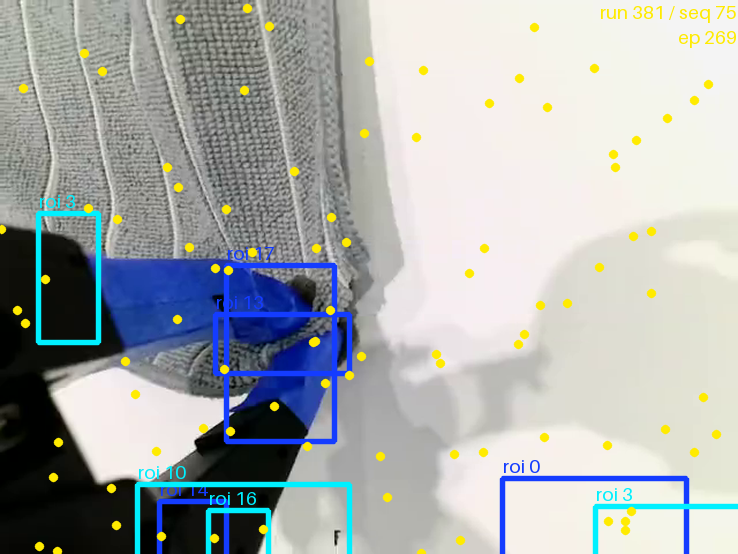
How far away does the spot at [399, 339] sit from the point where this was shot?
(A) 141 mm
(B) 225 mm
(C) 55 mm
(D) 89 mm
(A) 141 mm

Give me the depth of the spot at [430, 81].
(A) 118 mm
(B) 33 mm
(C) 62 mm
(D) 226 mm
(A) 118 mm

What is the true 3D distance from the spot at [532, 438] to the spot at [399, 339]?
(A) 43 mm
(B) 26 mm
(A) 43 mm

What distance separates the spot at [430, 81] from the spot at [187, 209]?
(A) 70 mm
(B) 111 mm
(A) 70 mm

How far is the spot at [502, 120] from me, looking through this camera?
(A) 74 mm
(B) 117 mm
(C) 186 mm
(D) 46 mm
(B) 117 mm

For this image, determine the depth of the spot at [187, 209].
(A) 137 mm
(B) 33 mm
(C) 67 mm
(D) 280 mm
(A) 137 mm

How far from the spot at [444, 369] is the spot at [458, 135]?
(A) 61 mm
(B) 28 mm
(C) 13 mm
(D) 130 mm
(A) 61 mm

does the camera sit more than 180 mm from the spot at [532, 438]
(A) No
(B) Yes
(A) No

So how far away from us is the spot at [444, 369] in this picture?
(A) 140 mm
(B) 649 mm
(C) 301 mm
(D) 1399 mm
(A) 140 mm

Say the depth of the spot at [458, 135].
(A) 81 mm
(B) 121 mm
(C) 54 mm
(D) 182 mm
(B) 121 mm

